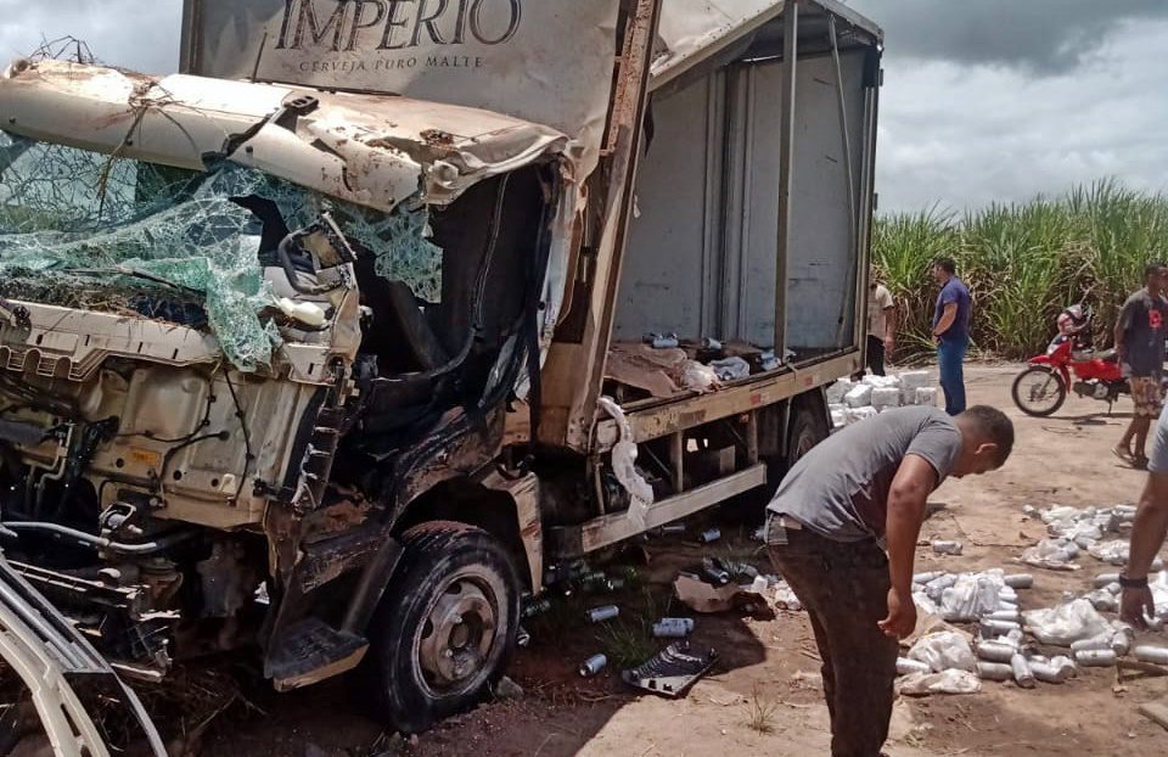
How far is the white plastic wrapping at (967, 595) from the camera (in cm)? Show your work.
Opposite edges: (940, 596), (1001, 596)
Physical size ≈ 33.7 cm
Size in pixels = 1001 - 940 = 61 px
Focal length ≈ 1090 px
Depth = focal length * physical size / size in pixels = 1090 * 33.7 / 61 = 602.2 cm
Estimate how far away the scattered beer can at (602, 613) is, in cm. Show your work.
Opposite edges: (586, 617), (619, 610)
Physical size ≈ 18.4 cm
Size in pixels = sqrt((619 - 586)^2 + (617 - 610)^2) = 34 px
Depth = focal length * physical size / size in pixels = 1090 * 18.4 / 34 = 589.9 cm
